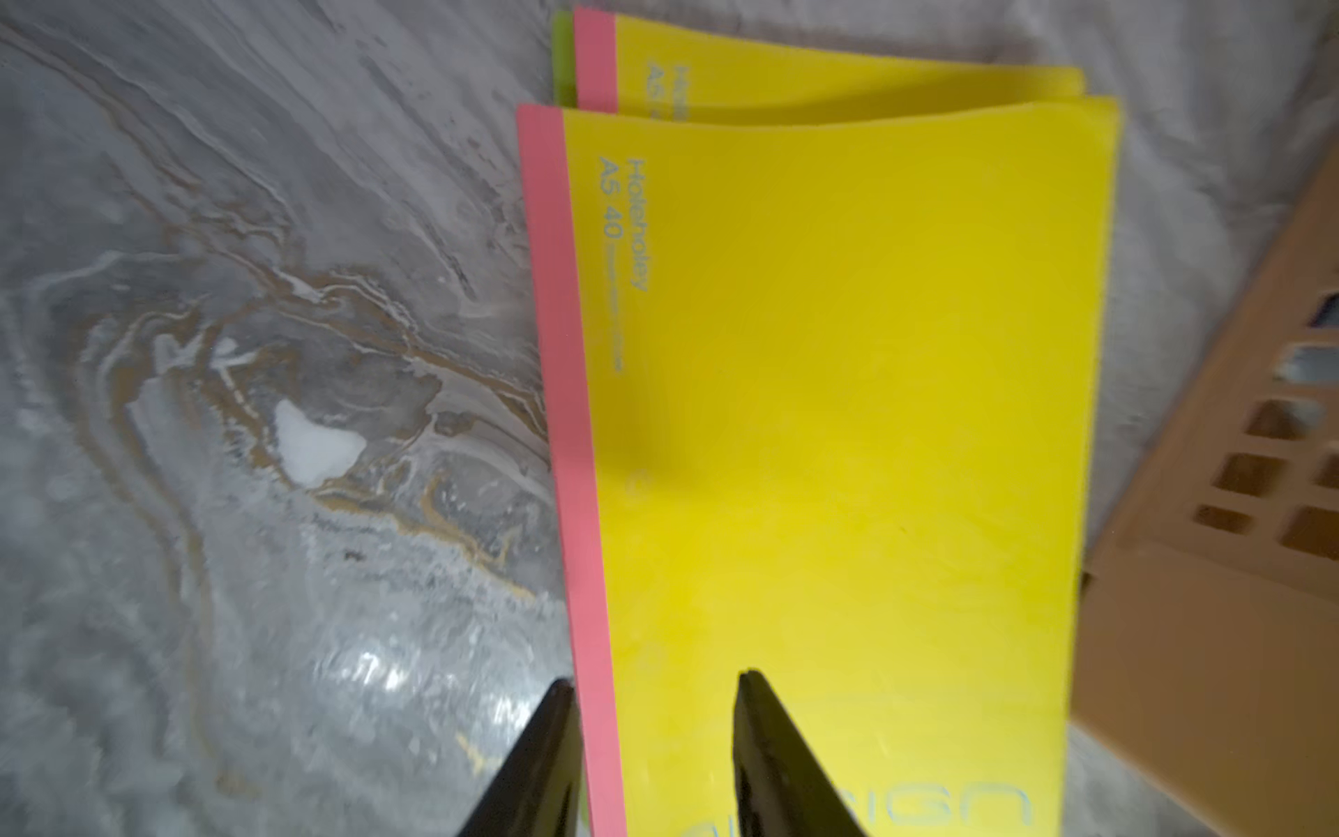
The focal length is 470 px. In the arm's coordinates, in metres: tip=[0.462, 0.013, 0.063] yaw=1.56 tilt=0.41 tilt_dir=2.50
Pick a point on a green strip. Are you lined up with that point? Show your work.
Green strip: at (565, 42)
Spot straight below the gripper: (627, 610)
Gap right in the image ~ -0.012 m
Gap up in the image ~ 0.134 m
Image right, in the arm's axes = (cos(yaw), sin(yaw)) = (cos(1.56), sin(1.56)) = (0.011, 1.000)
Image up, in the arm's axes = (-sin(yaw), cos(yaw)) = (-1.000, 0.011)
Move = gap right * image right + gap up * image up = -0.012 * (0.011, 1.000) + 0.134 * (-1.000, 0.011) = (-0.134, -0.011) m
Goal = tip + move = (0.462, 0.013) + (-0.134, -0.011) = (0.328, 0.002) m
Length of the move = sqrt((-0.134)**2 + (-0.011)**2) = 0.134 m
Lined up (within 0.02 m)? 0.134 >= 0.02, so no
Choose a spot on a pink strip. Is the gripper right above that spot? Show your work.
Pink strip: at (541, 167)
Spot straight below the gripper: (627, 610)
Gap right in the image ~ -0.019 m
Gap up in the image ~ 0.102 m
Image right, in the arm's axes = (cos(yaw), sin(yaw)) = (cos(1.56), sin(1.56)) = (0.011, 1.000)
Image up, in the arm's axes = (-sin(yaw), cos(yaw)) = (-1.000, 0.011)
Move = gap right * image right + gap up * image up = -0.019 * (0.011, 1.000) + 0.102 * (-1.000, 0.011) = (-0.102, -0.018) m
Goal = tip + move = (0.462, 0.013) + (-0.102, -0.018) = (0.360, -0.005) m
Length of the move = sqrt((-0.102)**2 + (-0.018)**2) = 0.104 m
Lined up (within 0.02 m)? 0.104 >= 0.02, so no
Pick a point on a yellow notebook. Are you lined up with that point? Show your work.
Yellow notebook: at (816, 303)
Spot straight below the gripper: (627, 610)
Gap right in the image ~ 0.050 m
Gap up in the image ~ 0.076 m
Image right, in the arm's axes = (cos(yaw), sin(yaw)) = (cos(1.56), sin(1.56)) = (0.011, 1.000)
Image up, in the arm's axes = (-sin(yaw), cos(yaw)) = (-1.000, 0.011)
Move = gap right * image right + gap up * image up = 0.050 * (0.011, 1.000) + 0.076 * (-1.000, 0.011) = (-0.075, 0.051) m
Goal = tip + move = (0.462, 0.013) + (-0.075, 0.051) = (0.387, 0.064) m
Length of the move = sqrt((-0.075)**2 + 0.051**2) = 0.091 m
Lined up (within 0.02 m)? 0.091 >= 0.02, so no
